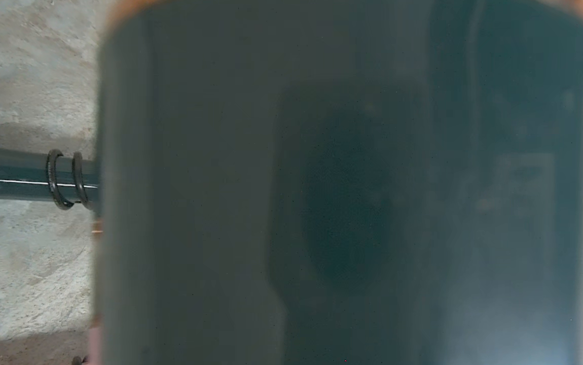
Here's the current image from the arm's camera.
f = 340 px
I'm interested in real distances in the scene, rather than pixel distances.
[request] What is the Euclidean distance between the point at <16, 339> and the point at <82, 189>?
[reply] As the crow flies, the point at <16, 339> to the point at <82, 189> is 11.0 centimetres.
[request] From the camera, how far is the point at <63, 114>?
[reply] From the lens, the point at <63, 114> is about 33.7 centimetres away.
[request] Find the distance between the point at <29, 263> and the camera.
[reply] The point at <29, 263> appears at a camera distance of 29.9 centimetres.
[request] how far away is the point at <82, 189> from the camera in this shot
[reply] The photo places the point at <82, 189> at a depth of 29.1 centimetres.
